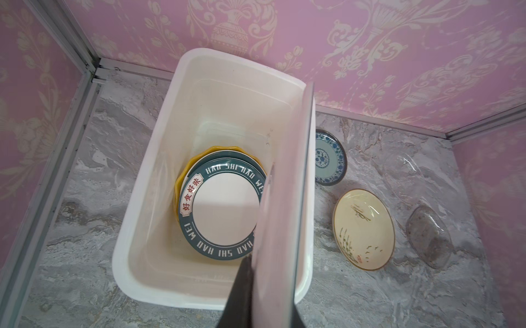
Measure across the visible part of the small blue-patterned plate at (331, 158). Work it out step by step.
True size ≈ 13.8 cm
Opposite edges: (331, 134), (331, 185)
Size in pixels = 185 - 134 = 51 px
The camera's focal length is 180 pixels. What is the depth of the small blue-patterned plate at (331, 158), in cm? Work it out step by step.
Depth = focal length * true size / size in pixels = 180 * 13.8 / 51 = 48.7 cm
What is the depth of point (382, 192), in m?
0.538
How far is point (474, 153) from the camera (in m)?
0.667
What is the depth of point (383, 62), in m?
0.435
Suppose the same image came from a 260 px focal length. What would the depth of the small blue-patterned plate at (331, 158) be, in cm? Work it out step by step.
Depth = focal length * true size / size in pixels = 260 * 13.8 / 51 = 70.4 cm
